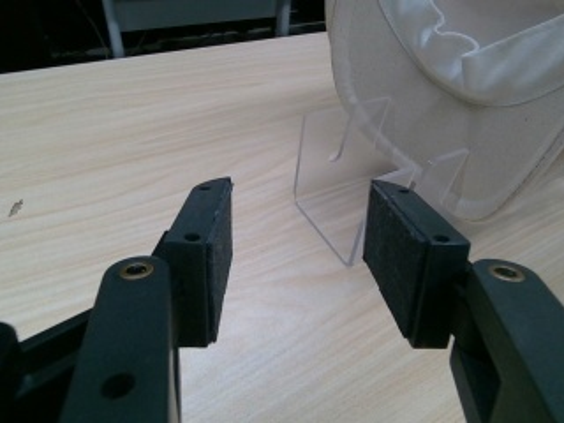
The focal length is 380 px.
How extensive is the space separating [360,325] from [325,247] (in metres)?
0.06

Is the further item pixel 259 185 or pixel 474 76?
pixel 259 185

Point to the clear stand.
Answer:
(342,187)

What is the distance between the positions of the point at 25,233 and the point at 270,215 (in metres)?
0.15

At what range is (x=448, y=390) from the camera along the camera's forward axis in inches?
7.08

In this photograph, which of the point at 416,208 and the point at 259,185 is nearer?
the point at 416,208

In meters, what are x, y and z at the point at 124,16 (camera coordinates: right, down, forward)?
(-0.617, -0.762, 1.475)

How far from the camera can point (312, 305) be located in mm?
208

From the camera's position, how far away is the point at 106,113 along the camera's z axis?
0.34 meters

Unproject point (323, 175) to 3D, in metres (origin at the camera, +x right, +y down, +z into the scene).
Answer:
(0.028, -0.025, 0.261)

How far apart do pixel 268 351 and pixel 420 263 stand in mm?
127

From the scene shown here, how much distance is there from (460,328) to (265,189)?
0.21 meters

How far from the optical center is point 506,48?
0.17 meters

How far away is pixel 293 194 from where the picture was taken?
275mm

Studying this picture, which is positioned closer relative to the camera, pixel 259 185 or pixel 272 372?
pixel 272 372

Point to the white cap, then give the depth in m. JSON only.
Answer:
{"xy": [473, 97], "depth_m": 0.197}

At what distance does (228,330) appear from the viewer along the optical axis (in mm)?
194

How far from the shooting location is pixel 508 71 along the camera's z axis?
175mm

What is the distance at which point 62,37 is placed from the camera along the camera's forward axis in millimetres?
1646
